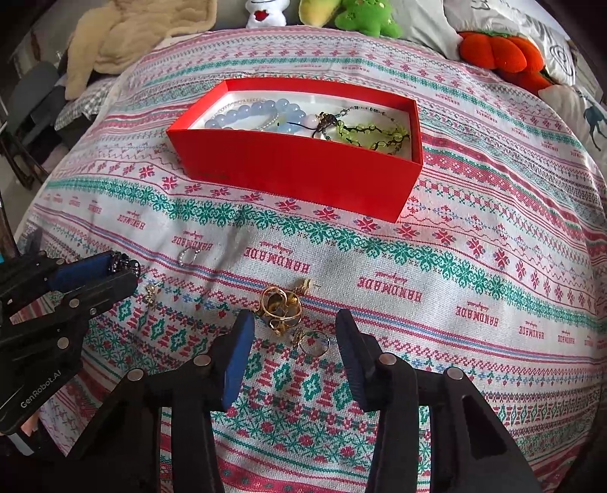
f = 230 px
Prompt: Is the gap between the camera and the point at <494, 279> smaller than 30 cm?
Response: Yes.

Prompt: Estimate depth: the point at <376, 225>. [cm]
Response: Approximately 15.8 cm.

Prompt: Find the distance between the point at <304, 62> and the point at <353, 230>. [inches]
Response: Approximately 12.5 in.

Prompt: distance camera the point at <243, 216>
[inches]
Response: Approximately 6.1 in.

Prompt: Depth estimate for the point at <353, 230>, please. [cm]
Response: Approximately 14.8 cm.

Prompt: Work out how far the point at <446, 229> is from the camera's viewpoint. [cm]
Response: Approximately 14.8 cm.

